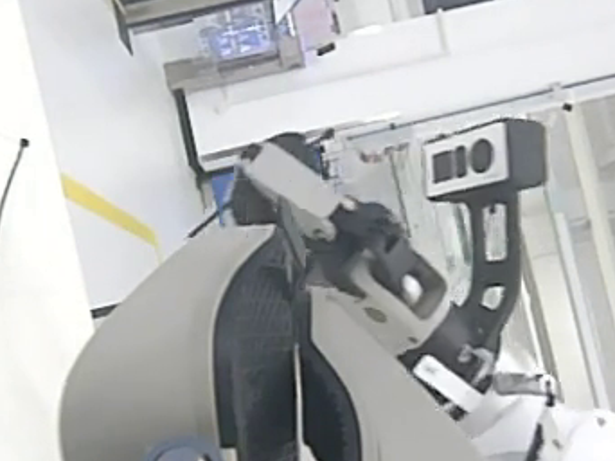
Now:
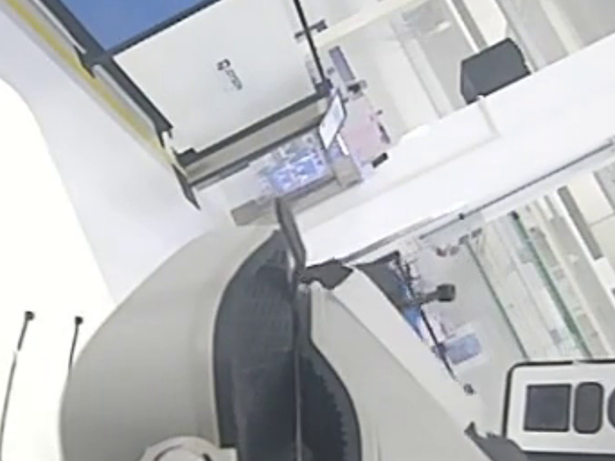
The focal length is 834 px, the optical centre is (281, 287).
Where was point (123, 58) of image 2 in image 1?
out of view
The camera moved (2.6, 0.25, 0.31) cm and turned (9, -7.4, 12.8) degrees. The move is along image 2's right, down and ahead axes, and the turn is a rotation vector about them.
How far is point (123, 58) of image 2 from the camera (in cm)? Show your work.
Same point in image 1: out of view, so can't triangulate
Depth by eye ≈ 348.8 cm
